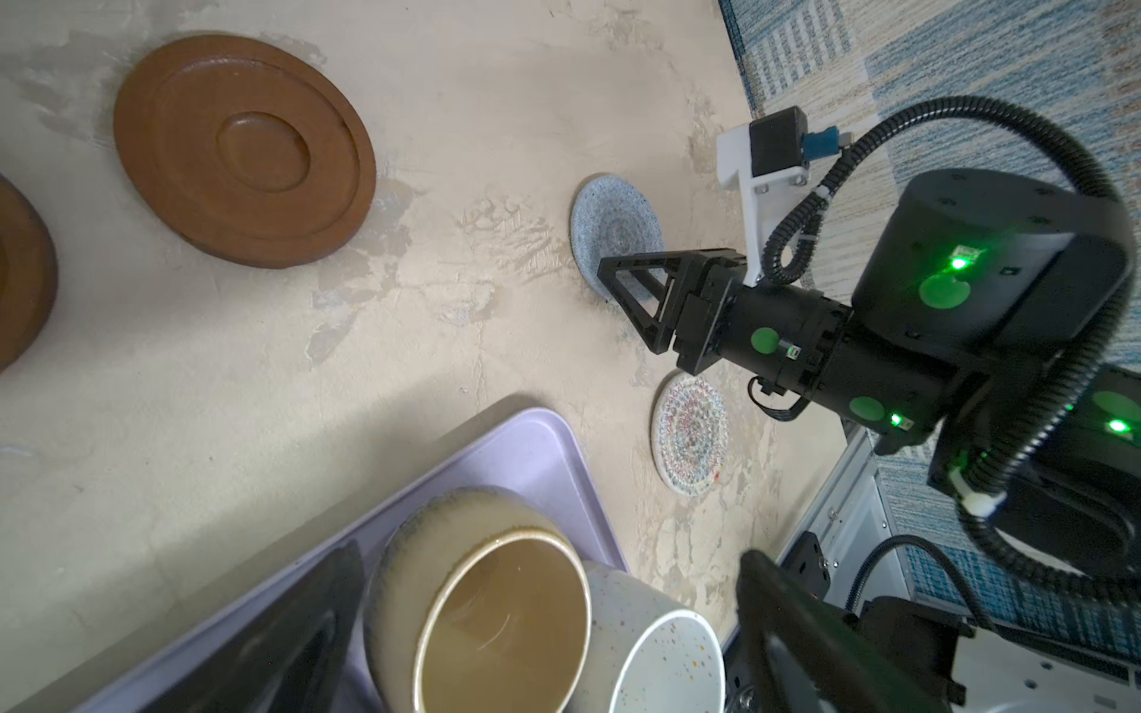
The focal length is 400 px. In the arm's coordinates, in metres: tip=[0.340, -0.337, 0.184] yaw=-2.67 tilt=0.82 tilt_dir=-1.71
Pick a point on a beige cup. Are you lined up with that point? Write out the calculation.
Beige cup: pixel (477, 610)
Where the gripper would land if it went straight down: (394, 483)
Error right in the picture ≈ 0.047 m
Error up in the picture ≈ -0.068 m
Picture right, in the arm's axes = (cos(yaw), sin(yaw)) = (cos(-2.67), sin(-2.67)) = (-0.891, -0.454)
Picture up, in the arm's axes = (-sin(yaw), cos(yaw)) = (0.454, -0.891)
Move = error right × picture right + error up × picture up = 0.047 × (-0.891, -0.454) + (-0.068) × (0.454, -0.891) = (-0.073, 0.039) m
New position = tip + move = (0.340, -0.337) + (-0.073, 0.039) = (0.267, -0.298) m
Length of the move = √((-0.073)² + 0.039²) = 0.083 m
Lined up (within 0.02 m)? 0.083 ≥ 0.02, so no
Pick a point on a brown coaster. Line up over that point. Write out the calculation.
Brown coaster: pixel (243, 144)
Where the gripper would land if it went straight down: (394, 483)
Error right in the picture ≈ -0.087 m
Error up in the picture ≈ 0.167 m
Picture right, in the arm's axes = (cos(yaw), sin(yaw)) = (cos(-2.67), sin(-2.67)) = (-0.891, -0.454)
Picture up, in the arm's axes = (-sin(yaw), cos(yaw)) = (0.454, -0.891)
Move = error right × picture right + error up × picture up = -0.087 × (-0.891, -0.454) + 0.167 × (0.454, -0.891) = (0.153, -0.109) m
New position = tip + move = (0.340, -0.337) + (0.153, -0.109) = (0.493, -0.446) m
Length of the move = √(0.153² + (-0.109)²) = 0.188 m
Lined up before the move (within 0.02 m)? 0.188 ≥ 0.02, so no
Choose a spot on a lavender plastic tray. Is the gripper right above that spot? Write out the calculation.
Lavender plastic tray: pixel (525, 458)
Where the gripper would land if it went straight down: (394, 483)
Error right in the picture ≈ 0.085 m
Error up in the picture ≈ 0.010 m
Picture right, in the arm's axes = (cos(yaw), sin(yaw)) = (cos(-2.67), sin(-2.67)) = (-0.891, -0.454)
Picture up, in the arm's axes = (-sin(yaw), cos(yaw)) = (0.454, -0.891)
Move = error right × picture right + error up × picture up = 0.085 × (-0.891, -0.454) + 0.010 × (0.454, -0.891) = (-0.071, -0.048) m
New position = tip + move = (0.340, -0.337) + (-0.071, -0.048) = (0.269, -0.385) m
Length of the move = √((-0.071)² + (-0.048)²) = 0.086 m
Lined up (within 0.02 m)? 0.086 ≥ 0.02, so no
